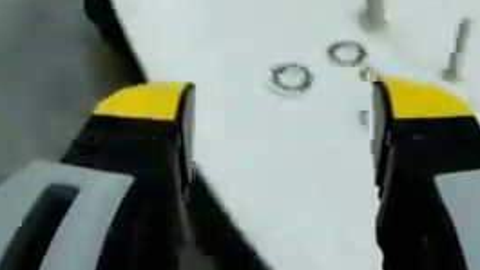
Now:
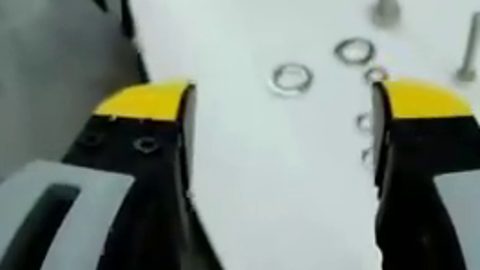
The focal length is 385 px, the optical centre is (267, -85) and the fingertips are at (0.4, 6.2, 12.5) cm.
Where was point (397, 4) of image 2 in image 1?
[384, 11]
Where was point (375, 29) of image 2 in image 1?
[364, 34]
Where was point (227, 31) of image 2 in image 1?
[212, 31]
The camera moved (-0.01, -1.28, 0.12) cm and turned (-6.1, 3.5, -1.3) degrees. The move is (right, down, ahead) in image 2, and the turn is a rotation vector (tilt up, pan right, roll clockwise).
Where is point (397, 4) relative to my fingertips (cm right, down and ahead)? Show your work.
Same point in image 1: (384, 11)
Lens distortion: too large to triangulate
Depth ≈ 33.1 cm
Right of the camera ≈ 11.9 cm
Down from the camera ≈ 8.2 cm
Offset = (right, down, depth) − fingertips = (11.9, 8.2, 33.1) − (0.4, 6.2, 12.5) = (11.5, 2.0, 20.6) cm
Would the fingertips close on that exact spot? no
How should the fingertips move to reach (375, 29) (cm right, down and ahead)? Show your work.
Same point in image 1: (364, 34)
Lens distortion: too large to triangulate
Depth ≈ 32.6 cm
Right of the camera ≈ 9.7 cm
Down from the camera ≈ 10.3 cm
Offset = (right, down, depth) − fingertips = (9.7, 10.3, 32.6) − (0.4, 6.2, 12.5) = (9.3, 4.1, 20.1) cm
Would the fingertips close on that exact spot? no
